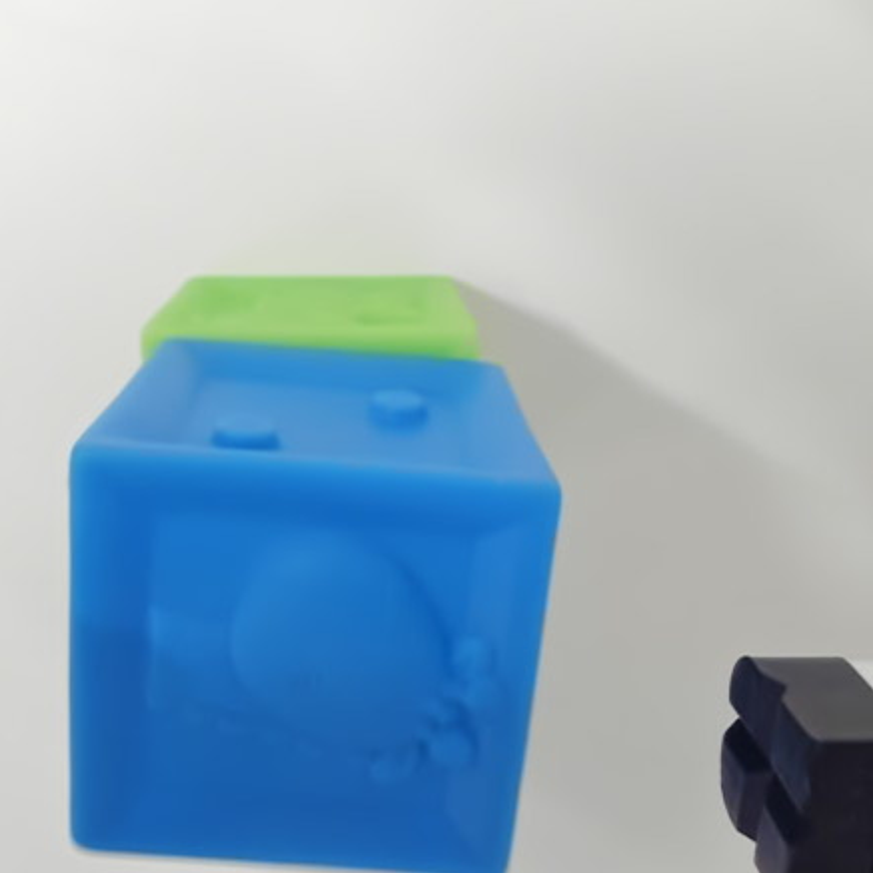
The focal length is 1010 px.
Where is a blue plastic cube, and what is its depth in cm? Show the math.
Position in the image: (312, 530)
Edges: (73, 590), (541, 622)
Apparent size = √((541 − 73)² + (622 − 590)²) = 469 px
Real size ≈ 5.3 cm
Distance from the camera = focal length × real size / apparent size = 1010 × 5.3 / 469 = 11.4 cm
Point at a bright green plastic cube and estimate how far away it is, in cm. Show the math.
Position in the image: (368, 314)
Edges: (154, 315), (472, 317)
Apparent size = √((472 − 154)² + (317 − 315)²) = 318 px
Real size ≈ 5.5 cm
Distance from the camera = focal length × real size / apparent size = 1010 × 5.5 / 318 = 17.5 cm
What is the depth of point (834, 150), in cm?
19.7
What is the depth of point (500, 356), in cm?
20.9
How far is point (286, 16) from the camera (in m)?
0.19
